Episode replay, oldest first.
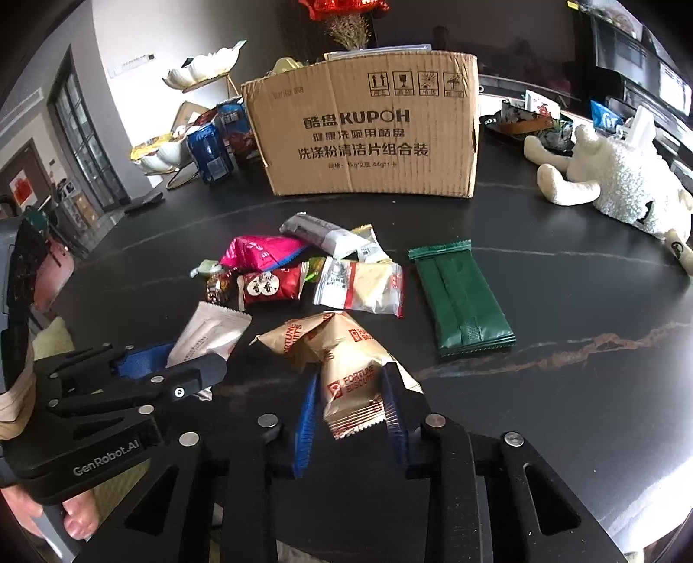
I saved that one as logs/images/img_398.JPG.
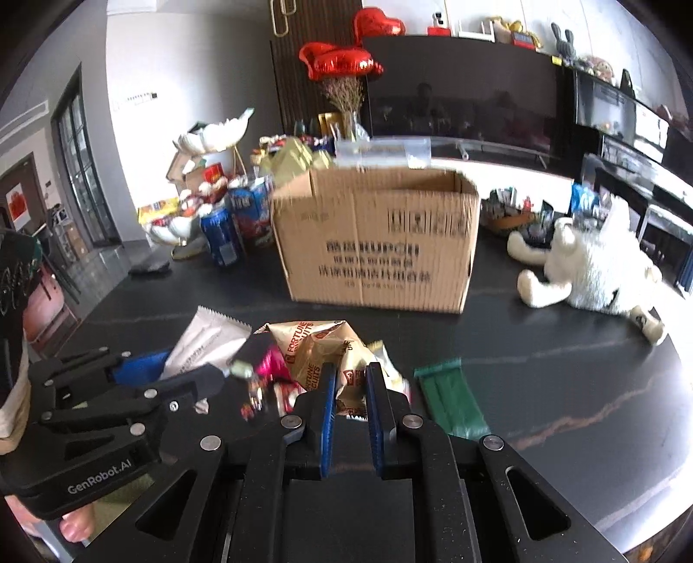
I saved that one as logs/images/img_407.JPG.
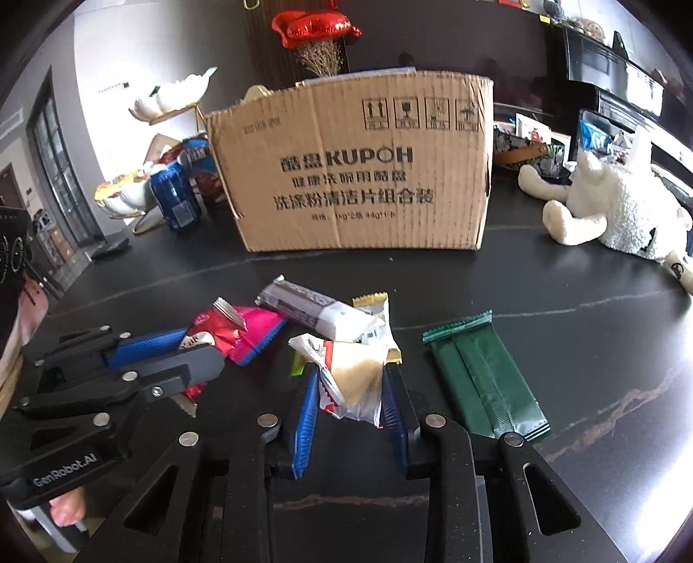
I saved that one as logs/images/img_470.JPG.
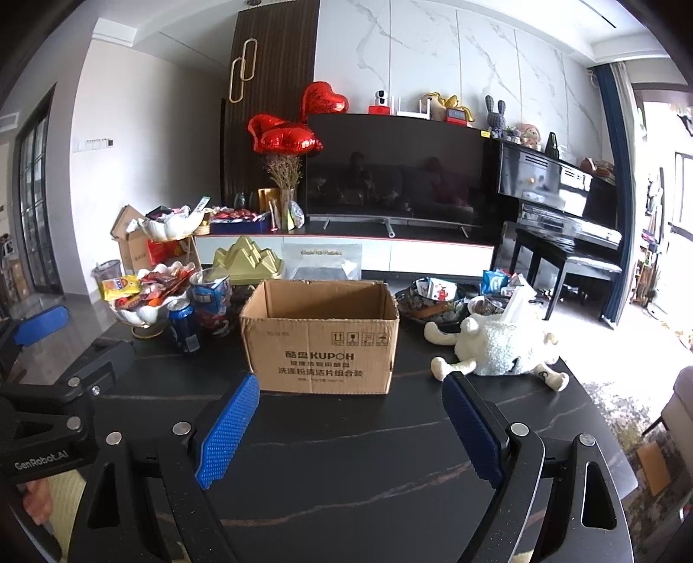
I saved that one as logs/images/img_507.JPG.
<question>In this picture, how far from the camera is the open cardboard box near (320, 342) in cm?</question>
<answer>38.1 centimetres</answer>
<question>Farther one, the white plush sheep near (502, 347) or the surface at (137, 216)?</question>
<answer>the surface at (137, 216)</answer>
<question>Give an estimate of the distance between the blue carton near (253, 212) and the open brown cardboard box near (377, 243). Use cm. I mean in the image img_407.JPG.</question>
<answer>30.1 centimetres</answer>
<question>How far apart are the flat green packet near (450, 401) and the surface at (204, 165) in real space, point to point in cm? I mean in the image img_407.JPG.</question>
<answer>265.1 centimetres</answer>
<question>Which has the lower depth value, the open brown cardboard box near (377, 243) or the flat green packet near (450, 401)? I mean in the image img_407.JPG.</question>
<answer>the flat green packet</answer>
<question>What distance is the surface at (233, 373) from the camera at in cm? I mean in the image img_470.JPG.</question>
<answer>17.2 centimetres</answer>
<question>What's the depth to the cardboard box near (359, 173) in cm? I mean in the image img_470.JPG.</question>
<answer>18.8 centimetres</answer>
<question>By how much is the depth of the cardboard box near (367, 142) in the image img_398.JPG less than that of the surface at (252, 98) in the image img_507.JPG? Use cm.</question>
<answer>119.4 centimetres</answer>
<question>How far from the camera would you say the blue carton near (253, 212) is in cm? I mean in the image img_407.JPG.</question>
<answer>46.6 centimetres</answer>
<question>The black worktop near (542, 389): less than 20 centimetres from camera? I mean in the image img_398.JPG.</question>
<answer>yep</answer>
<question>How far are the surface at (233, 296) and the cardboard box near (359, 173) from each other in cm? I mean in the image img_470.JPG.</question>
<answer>15.4 centimetres</answer>
